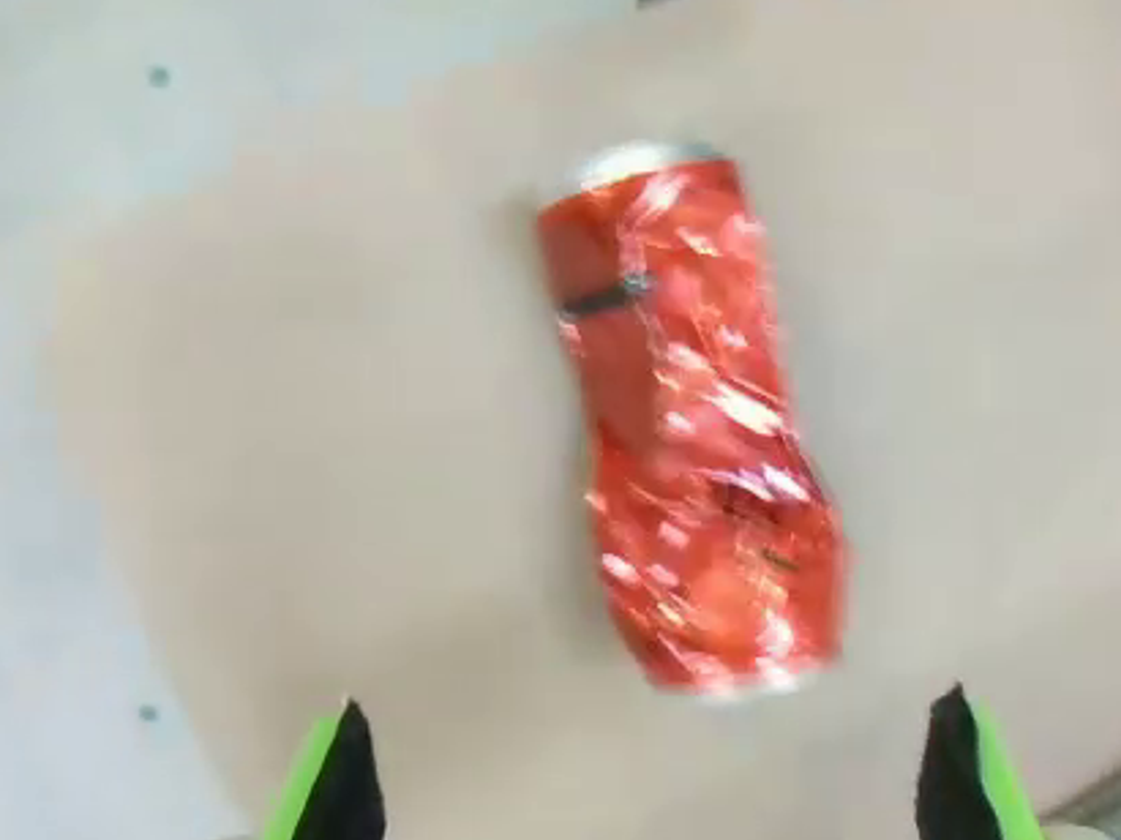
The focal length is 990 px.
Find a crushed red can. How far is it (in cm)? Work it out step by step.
Pixel: (718, 530)
Opposite edges: (594, 444), (787, 396)
Size in pixels = sqrt((787 - 594)^2 + (444 - 396)^2) = 199 px
Real size: about 4.7 cm
Depth = focal length * real size / size in pixels = 990 * 4.7 / 199 = 23.4 cm
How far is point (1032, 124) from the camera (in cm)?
27.5
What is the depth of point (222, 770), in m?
0.256
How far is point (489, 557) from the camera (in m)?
0.262
